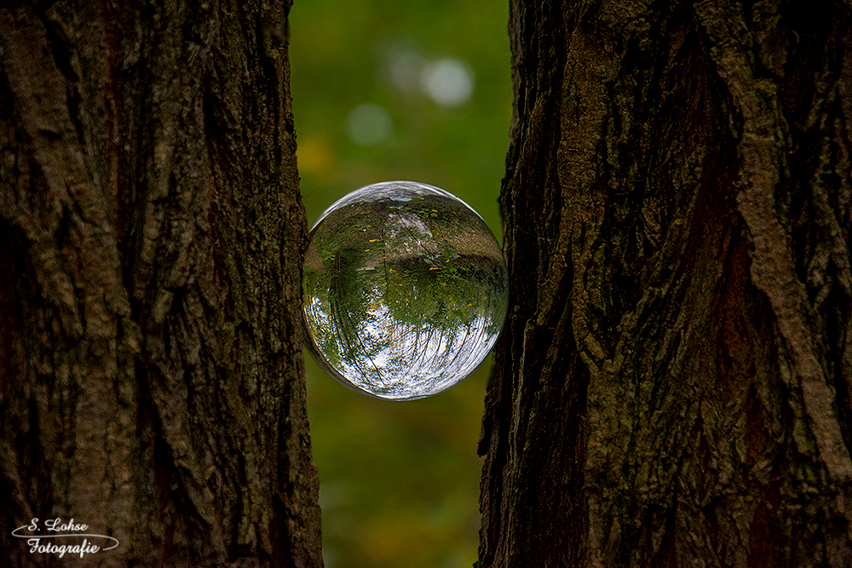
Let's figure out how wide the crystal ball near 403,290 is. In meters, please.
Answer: About 0.080 meters
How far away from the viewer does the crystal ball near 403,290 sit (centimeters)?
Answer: About 40.4 centimeters
